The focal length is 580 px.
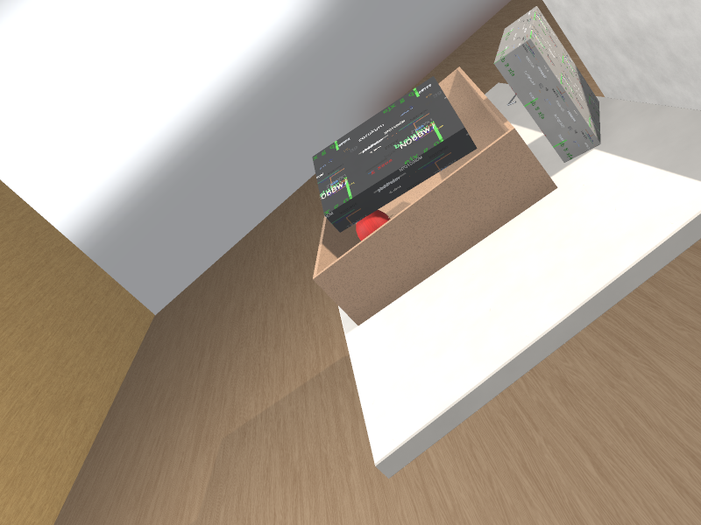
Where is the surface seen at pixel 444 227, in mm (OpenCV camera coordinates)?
(151, -55, 935)

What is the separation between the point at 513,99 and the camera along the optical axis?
1339 mm

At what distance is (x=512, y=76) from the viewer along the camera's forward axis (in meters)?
0.882

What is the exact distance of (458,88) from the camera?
1.411 m

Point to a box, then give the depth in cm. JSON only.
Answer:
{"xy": [549, 85], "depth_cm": 87.4}

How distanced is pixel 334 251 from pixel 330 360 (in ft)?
4.702

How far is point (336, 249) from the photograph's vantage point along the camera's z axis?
1148 millimetres

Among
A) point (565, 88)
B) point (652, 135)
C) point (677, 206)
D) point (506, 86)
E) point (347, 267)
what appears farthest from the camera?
point (506, 86)

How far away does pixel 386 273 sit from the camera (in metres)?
0.975

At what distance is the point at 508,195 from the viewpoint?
2.977 feet

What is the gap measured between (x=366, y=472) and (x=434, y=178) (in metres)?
0.954

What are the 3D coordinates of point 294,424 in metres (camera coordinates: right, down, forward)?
(-0.218, 0.637, 2.292)

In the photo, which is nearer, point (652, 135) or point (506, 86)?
point (652, 135)

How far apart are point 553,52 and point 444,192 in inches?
10.89

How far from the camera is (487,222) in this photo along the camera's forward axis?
3.047 ft

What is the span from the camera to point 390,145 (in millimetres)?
1078

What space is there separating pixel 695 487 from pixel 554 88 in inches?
30.60

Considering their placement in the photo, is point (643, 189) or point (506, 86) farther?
point (506, 86)
